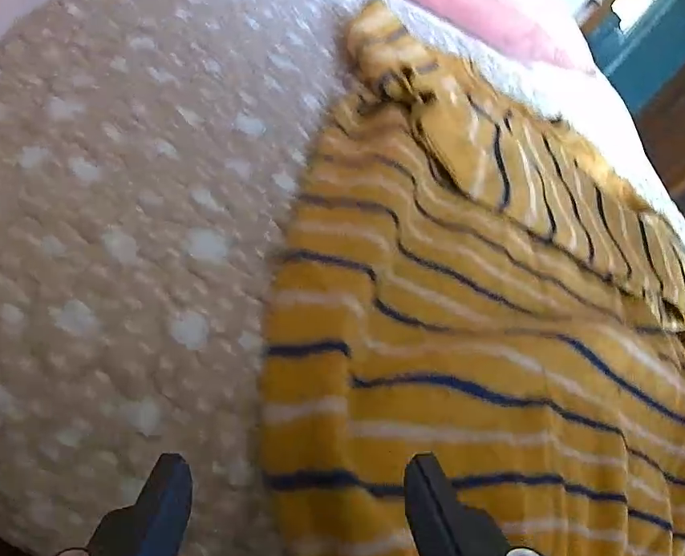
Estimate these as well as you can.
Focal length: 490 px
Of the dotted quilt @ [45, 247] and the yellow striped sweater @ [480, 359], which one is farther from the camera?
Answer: the yellow striped sweater
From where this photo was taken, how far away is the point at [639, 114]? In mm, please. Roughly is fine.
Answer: 2855 millimeters
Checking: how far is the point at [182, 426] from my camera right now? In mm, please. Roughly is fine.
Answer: 139 millimeters
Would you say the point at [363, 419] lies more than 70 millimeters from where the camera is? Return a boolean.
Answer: true
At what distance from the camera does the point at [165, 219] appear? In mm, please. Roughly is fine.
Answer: 177 millimeters
